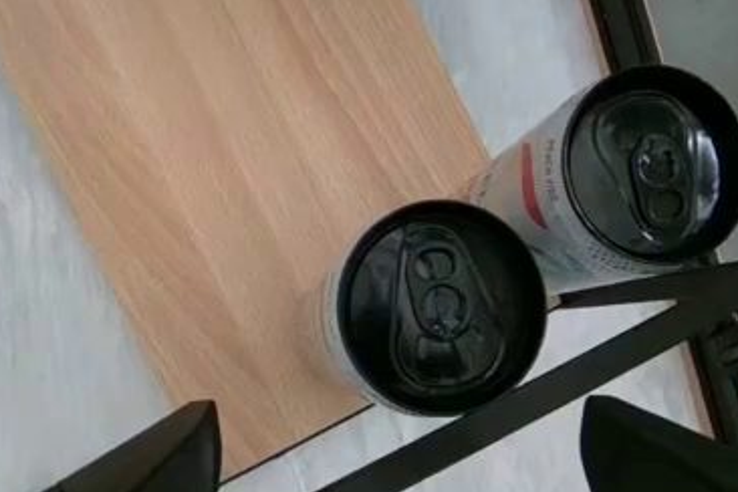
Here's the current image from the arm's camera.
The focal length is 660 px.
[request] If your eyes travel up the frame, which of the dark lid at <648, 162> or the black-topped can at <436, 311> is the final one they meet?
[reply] the dark lid
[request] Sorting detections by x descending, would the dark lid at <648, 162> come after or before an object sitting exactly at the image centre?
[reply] before
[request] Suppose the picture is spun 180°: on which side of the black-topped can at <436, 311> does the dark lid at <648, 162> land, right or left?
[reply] left
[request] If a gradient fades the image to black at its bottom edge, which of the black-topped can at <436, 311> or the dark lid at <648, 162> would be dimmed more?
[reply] the black-topped can
